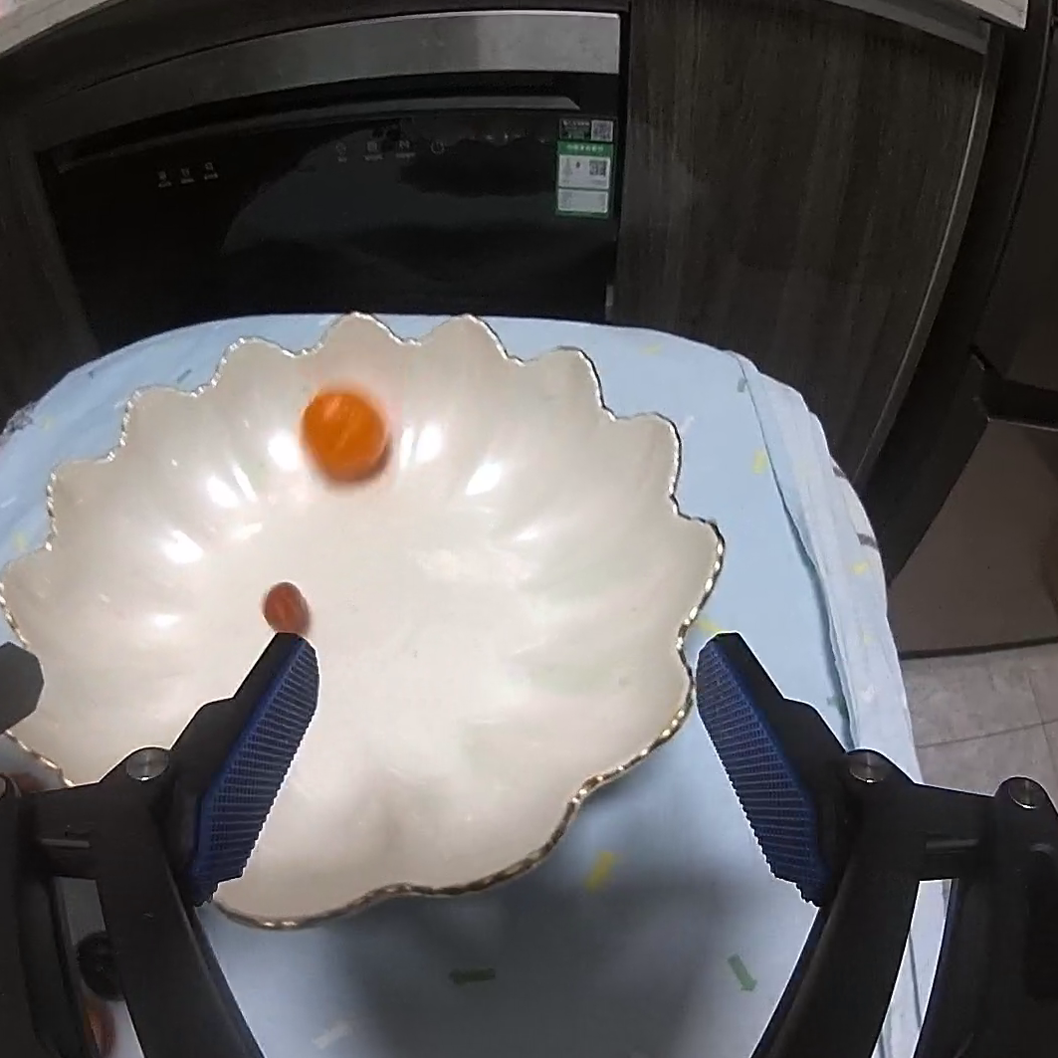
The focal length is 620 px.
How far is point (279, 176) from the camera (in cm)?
46.6
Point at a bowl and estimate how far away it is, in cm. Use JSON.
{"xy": [506, 595], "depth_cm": 26.1}
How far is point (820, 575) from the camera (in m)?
0.26
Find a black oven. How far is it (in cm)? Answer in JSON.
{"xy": [434, 164], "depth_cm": 45.5}
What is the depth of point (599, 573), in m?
0.25
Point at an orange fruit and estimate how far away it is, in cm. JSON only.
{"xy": [345, 429], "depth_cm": 29.0}
